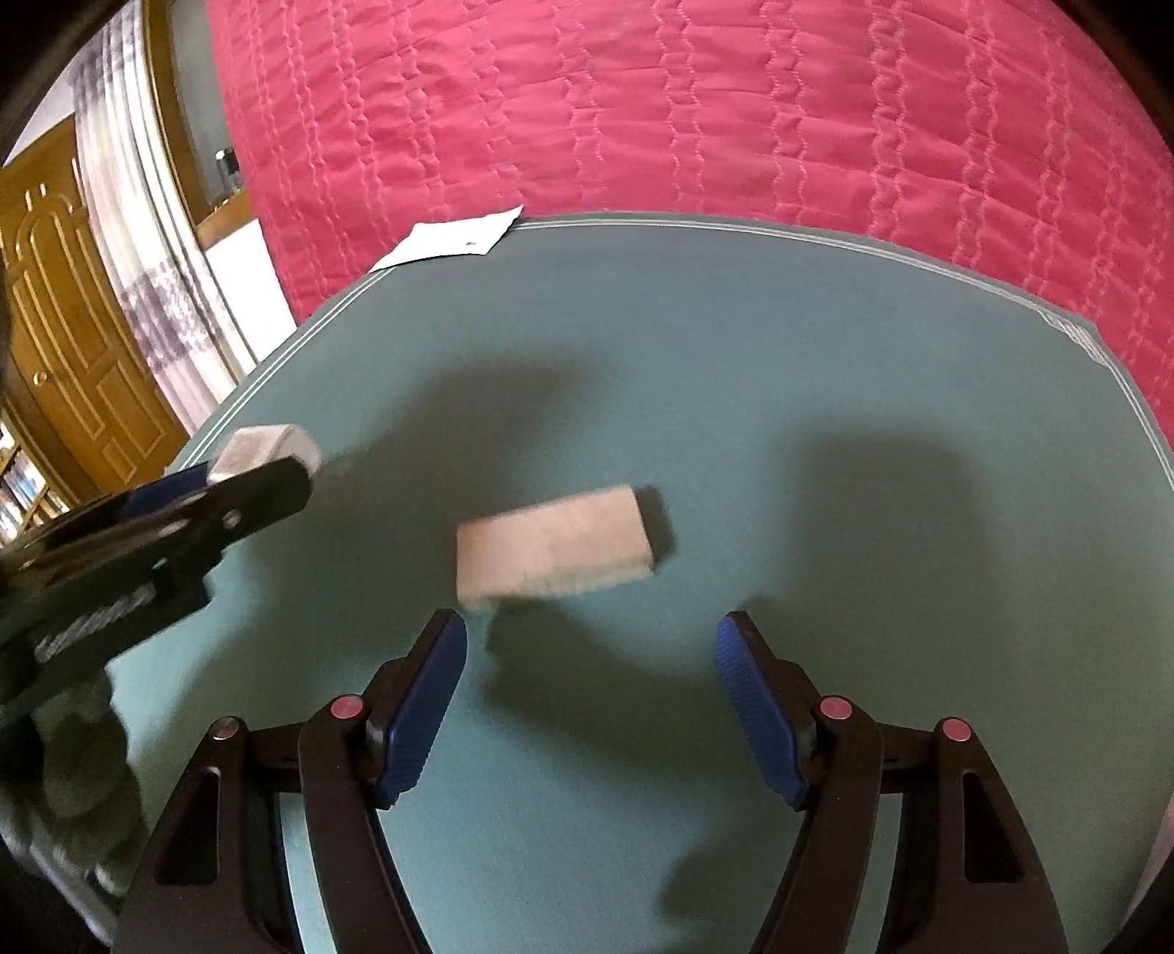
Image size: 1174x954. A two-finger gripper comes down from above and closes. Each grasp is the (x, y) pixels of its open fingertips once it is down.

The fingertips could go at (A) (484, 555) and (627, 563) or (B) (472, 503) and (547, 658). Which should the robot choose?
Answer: B

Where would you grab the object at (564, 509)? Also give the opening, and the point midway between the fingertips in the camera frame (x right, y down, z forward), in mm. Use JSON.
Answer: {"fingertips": [[553, 500], [560, 630]], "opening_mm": 49, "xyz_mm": [-11, 20, 144]}

